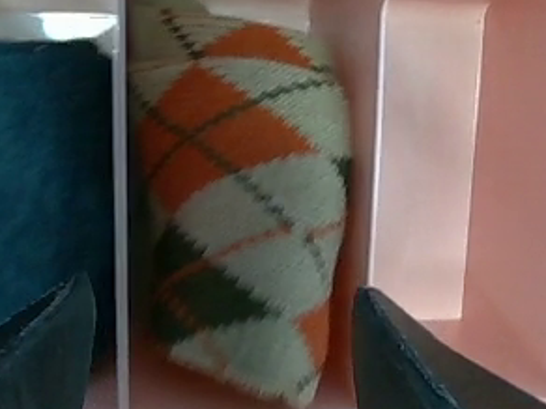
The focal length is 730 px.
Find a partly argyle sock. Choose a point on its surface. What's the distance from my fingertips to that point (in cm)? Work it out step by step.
Where the fingertips would meet: pixel (222, 301), depth ≈ 14.9 cm
Partly argyle sock: pixel (240, 114), depth ≈ 17.3 cm
Ahead = object depth - fingertip depth = 17.3 - 14.9 = 2.4 cm
Right of the fingertips ≈ 0.3 cm
Down from the fingertips ≈ -4.1 cm
Total distance = sqrt(ahead^2 + right^2 + down^2) = sqrt(2.4^2 + 0.3^2 + (-4.1)^2) = 4.8 cm
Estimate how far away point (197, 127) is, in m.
0.175
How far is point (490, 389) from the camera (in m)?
0.092
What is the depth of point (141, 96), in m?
0.182
